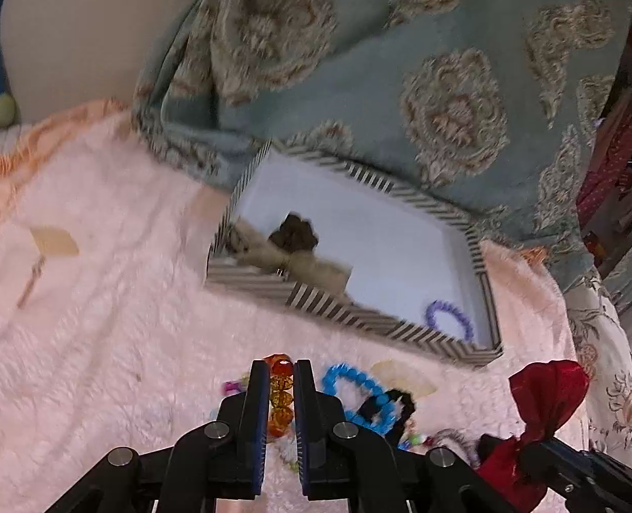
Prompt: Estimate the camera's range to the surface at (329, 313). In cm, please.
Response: Seen from the camera, the surface at (329, 313) lies at a depth of 28.0cm.

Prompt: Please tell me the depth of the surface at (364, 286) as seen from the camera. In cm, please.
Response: The camera is separated from the surface at (364, 286) by 33.4cm.

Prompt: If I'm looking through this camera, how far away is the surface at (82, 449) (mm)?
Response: The z-distance from the camera to the surface at (82, 449) is 126mm.

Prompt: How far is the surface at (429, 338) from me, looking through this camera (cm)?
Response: Relative to the camera, the surface at (429, 338) sits at a depth of 28.7cm.

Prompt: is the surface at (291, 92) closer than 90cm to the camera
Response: Yep.

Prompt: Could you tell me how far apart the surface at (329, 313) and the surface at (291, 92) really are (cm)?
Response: The 3D distance between the surface at (329, 313) and the surface at (291, 92) comes to 31.5cm.

